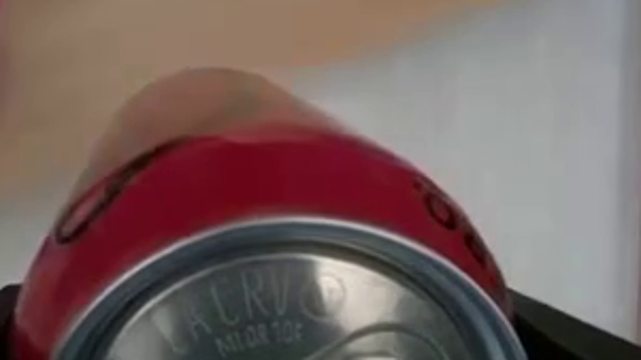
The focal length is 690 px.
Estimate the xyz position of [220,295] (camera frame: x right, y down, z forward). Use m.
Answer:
(-0.011, 0.012, 0.073)

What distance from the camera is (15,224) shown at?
0.934ft

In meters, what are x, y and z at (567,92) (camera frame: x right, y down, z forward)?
(0.131, -0.047, 0.409)

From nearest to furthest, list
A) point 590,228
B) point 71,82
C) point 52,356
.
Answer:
1. point 52,356
2. point 71,82
3. point 590,228

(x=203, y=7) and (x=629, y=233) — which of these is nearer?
(x=203, y=7)

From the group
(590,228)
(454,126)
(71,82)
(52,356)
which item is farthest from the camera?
(590,228)

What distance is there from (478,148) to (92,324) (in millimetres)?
334

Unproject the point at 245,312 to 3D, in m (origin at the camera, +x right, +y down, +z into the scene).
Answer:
(-0.008, 0.014, 0.074)

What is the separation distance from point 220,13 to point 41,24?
0.072m

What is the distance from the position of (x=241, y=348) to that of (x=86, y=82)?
0.211 meters

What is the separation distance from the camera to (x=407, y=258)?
0.250 ft

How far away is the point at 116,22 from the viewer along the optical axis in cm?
26.3

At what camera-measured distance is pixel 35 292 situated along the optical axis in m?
0.077

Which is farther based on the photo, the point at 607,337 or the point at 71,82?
the point at 71,82

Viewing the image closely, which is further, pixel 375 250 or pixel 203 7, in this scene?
pixel 203 7

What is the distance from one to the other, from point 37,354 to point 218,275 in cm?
2.3

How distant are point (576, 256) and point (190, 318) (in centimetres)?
37.2

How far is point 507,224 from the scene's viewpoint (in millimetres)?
394

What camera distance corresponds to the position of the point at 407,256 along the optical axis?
0.076m

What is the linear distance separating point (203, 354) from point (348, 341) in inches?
0.62

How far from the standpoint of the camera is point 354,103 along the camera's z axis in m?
0.356

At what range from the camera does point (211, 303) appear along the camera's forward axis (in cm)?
7.3

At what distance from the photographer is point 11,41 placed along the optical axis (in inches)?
9.67
